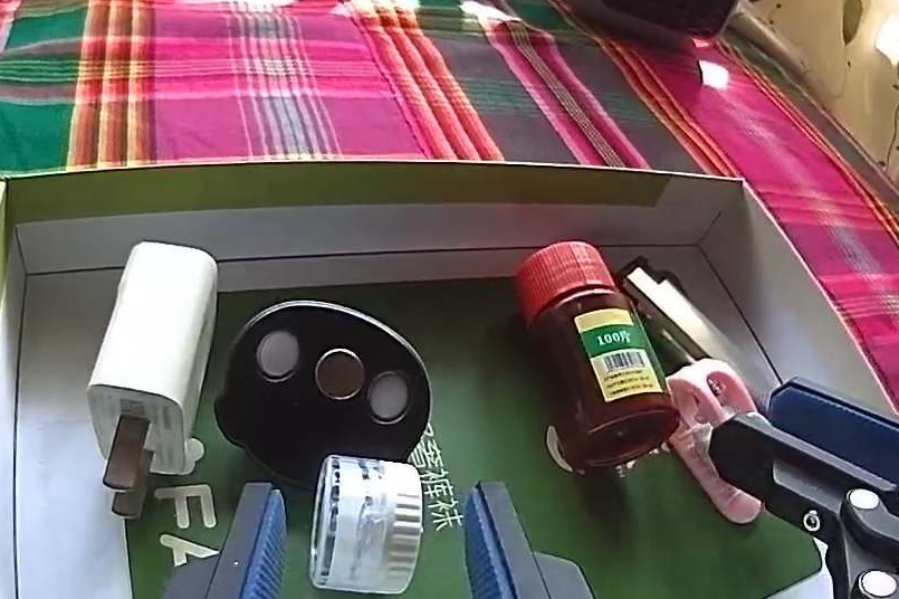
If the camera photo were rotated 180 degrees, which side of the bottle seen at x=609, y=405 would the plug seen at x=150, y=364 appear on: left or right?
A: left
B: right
B
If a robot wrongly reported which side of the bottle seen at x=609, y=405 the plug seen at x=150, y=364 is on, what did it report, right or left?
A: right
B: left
A
